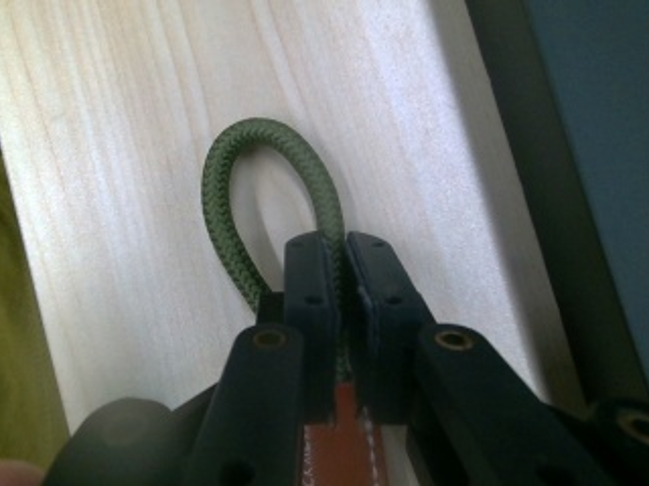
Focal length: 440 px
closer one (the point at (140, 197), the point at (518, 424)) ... point at (518, 424)
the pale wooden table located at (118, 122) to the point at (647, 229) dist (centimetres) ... 13.6
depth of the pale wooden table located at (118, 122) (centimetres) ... 11.8
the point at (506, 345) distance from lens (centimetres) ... 10.9
